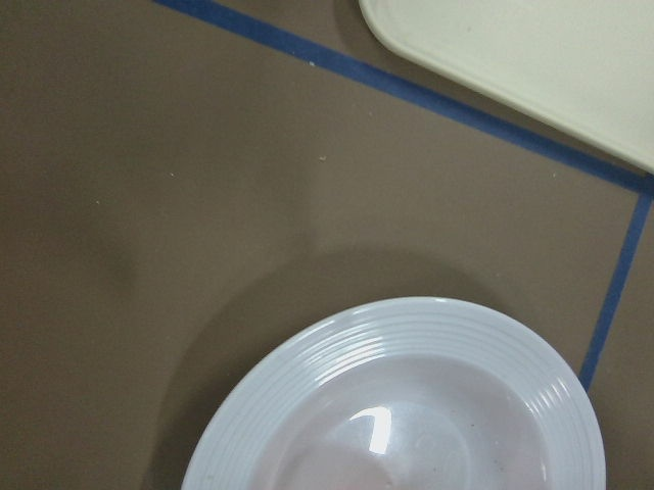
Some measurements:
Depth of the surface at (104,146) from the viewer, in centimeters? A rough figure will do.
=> 22cm.
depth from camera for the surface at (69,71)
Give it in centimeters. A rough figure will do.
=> The depth is 21cm.
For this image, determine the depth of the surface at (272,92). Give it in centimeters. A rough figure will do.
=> It's 23cm away.
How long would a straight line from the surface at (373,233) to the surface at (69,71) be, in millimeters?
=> It comes to 161mm.
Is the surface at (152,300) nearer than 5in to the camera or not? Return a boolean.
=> false
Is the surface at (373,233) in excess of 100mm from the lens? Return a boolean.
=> true
